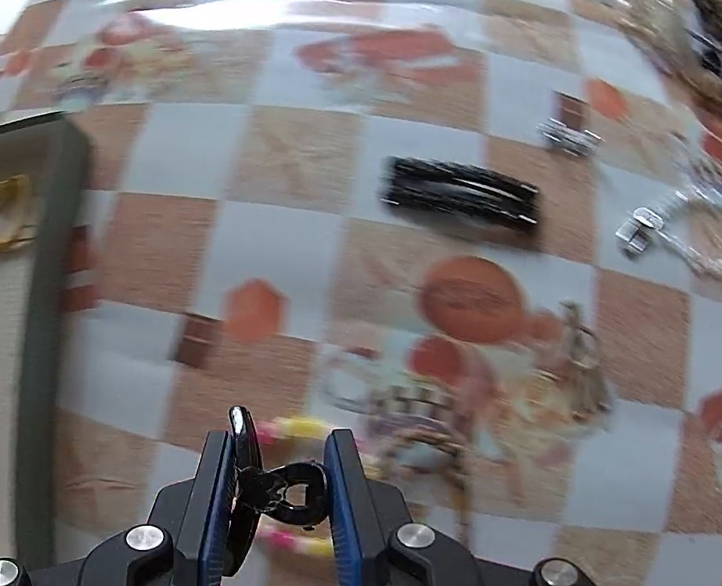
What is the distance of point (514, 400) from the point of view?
21.5 cm

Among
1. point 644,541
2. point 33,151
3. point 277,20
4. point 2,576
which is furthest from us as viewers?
point 277,20

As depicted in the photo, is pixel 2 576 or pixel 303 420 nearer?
pixel 2 576

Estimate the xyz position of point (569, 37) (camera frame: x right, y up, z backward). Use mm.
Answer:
(148, 172, -273)

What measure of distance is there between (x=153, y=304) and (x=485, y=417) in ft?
0.566

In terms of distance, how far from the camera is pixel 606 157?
248 mm

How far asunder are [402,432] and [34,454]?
0.188 m

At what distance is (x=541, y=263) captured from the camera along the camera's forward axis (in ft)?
0.762

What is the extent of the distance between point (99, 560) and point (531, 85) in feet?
0.986

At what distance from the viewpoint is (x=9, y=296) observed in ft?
0.748

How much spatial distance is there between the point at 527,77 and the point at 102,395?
30.3 cm

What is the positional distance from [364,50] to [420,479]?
24.1 centimetres

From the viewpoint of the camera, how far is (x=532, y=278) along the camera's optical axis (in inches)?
9.06

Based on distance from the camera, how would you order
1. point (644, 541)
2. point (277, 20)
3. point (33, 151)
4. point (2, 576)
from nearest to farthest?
point (2, 576)
point (644, 541)
point (33, 151)
point (277, 20)

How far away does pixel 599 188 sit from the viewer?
0.243m

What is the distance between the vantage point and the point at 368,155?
249 millimetres

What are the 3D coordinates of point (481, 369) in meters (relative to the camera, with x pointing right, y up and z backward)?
(0.057, -0.035, -0.219)

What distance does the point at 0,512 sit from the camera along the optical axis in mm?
195

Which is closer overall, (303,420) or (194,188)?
(303,420)

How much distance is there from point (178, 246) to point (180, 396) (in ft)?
0.256

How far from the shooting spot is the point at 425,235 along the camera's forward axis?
0.777 feet

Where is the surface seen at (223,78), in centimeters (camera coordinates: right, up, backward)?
(-7.9, 13.3, -26.7)

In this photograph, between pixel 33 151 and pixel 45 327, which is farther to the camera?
pixel 33 151
